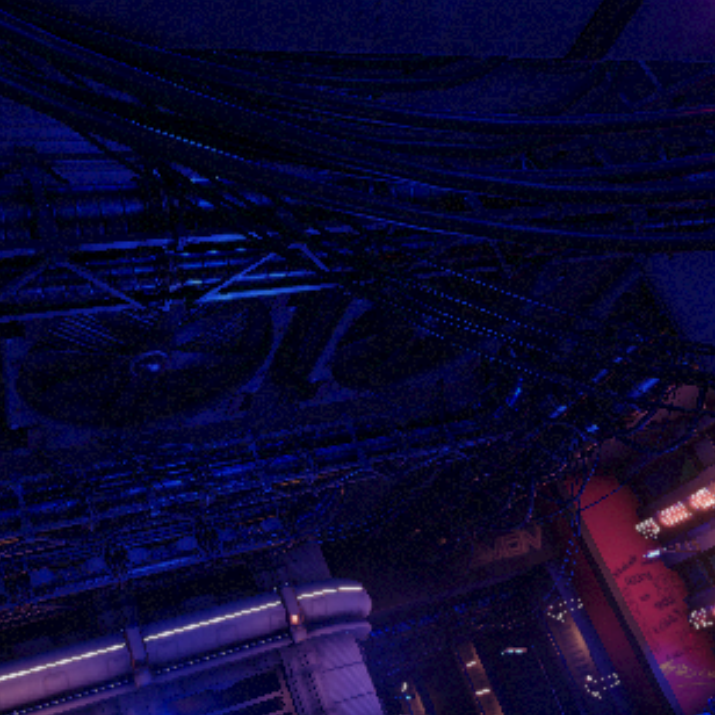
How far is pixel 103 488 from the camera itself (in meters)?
14.8

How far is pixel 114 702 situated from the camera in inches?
740

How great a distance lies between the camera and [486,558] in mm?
35736

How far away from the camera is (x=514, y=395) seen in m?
20.2

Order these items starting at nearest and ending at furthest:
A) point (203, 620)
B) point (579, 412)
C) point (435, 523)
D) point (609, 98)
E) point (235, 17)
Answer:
point (235, 17) → point (609, 98) → point (203, 620) → point (579, 412) → point (435, 523)

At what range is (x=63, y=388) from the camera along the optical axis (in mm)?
12968

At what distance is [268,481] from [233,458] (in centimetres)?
113

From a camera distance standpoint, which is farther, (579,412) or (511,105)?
(579,412)

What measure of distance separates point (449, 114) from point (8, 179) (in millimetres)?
7584

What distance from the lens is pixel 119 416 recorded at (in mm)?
14215

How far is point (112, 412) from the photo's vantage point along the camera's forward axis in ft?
45.9

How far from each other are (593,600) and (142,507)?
92.2ft

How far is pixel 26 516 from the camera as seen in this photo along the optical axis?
13.0 meters

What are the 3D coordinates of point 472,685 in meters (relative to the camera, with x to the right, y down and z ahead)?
(6.87, 19.99, 43.38)

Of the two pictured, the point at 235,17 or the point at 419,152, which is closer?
the point at 235,17

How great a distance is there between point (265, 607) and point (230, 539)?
10.3 ft

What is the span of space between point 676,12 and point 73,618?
20116 millimetres

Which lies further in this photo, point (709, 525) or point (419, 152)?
point (709, 525)

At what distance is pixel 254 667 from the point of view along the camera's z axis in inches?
829

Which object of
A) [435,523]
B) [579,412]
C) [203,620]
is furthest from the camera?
[435,523]

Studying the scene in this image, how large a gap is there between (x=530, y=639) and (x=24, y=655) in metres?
29.0

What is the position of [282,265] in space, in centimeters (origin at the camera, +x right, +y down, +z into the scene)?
(-90, -96, 864)

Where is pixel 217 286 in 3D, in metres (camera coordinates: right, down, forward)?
(-1.58, -0.72, 8.28)
